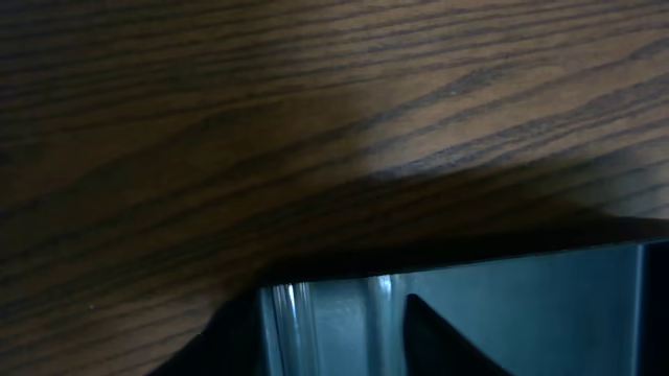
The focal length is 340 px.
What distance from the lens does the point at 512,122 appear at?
138mm

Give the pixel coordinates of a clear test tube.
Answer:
[295, 326]

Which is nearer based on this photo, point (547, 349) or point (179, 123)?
point (179, 123)

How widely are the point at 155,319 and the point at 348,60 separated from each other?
0.427ft

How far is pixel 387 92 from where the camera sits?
13.2 centimetres

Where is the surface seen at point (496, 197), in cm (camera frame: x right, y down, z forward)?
(7.0, 0.4, 14.1)

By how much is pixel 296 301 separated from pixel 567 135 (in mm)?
133

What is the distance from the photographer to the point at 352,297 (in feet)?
0.460

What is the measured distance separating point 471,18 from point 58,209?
177 mm

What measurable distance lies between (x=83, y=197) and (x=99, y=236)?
0.64 inches

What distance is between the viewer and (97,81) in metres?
0.124

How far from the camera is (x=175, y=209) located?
13.2cm

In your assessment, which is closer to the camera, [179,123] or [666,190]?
[179,123]

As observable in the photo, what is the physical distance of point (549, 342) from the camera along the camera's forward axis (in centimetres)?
14.8

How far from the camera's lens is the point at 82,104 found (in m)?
0.125

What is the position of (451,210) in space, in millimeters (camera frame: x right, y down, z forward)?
(51, 9, 140)

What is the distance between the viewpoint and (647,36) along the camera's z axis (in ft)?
0.455
